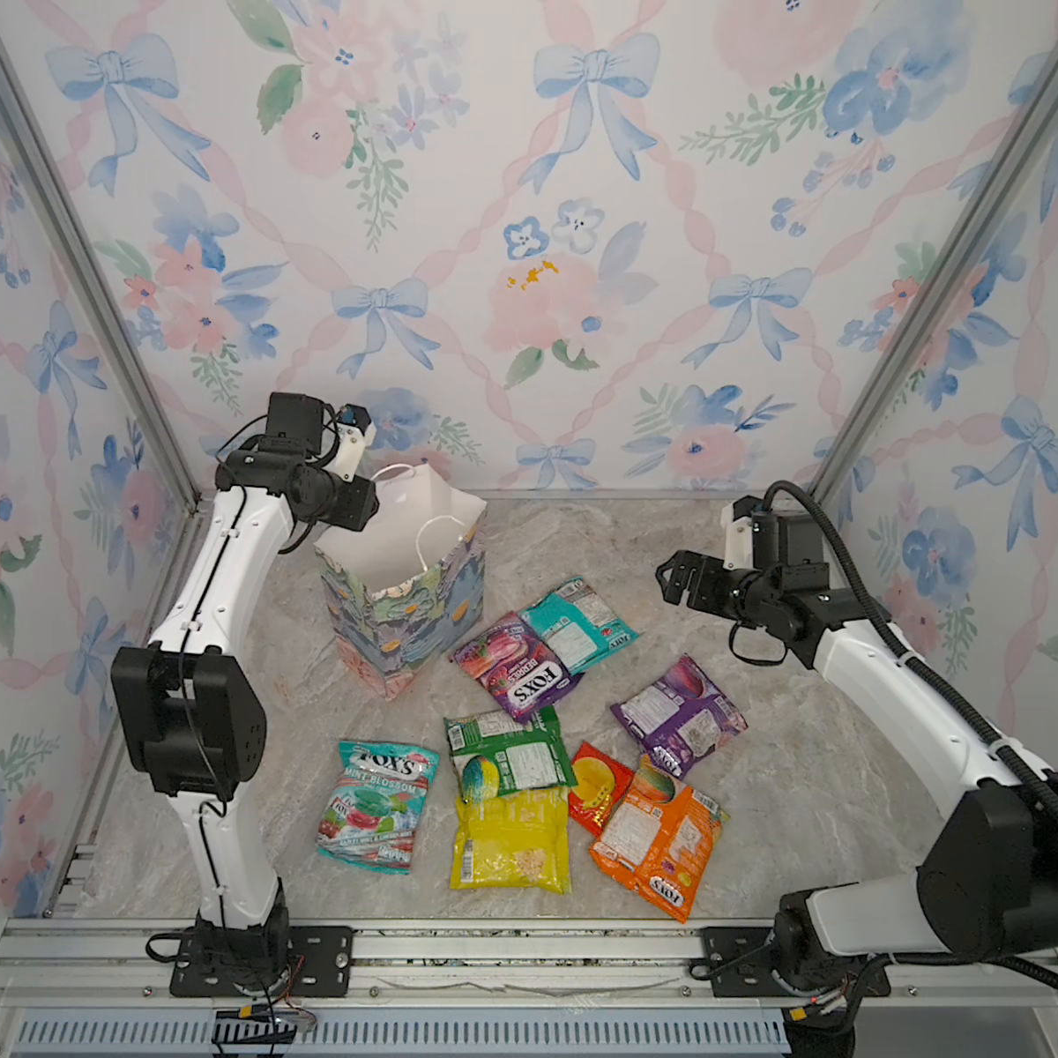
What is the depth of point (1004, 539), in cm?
83.9
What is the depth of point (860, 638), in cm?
56.7
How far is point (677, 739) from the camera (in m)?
0.898
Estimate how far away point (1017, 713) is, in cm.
82.1
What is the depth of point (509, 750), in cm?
88.5
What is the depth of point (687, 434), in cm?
117.2
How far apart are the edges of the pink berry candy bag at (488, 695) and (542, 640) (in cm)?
12.5
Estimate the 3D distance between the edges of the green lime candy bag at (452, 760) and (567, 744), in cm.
16.3
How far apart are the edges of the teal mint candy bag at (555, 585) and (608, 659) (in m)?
0.151
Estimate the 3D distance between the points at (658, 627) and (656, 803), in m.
0.299
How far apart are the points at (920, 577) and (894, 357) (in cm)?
34.2
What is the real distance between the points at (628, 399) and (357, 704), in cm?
66.8
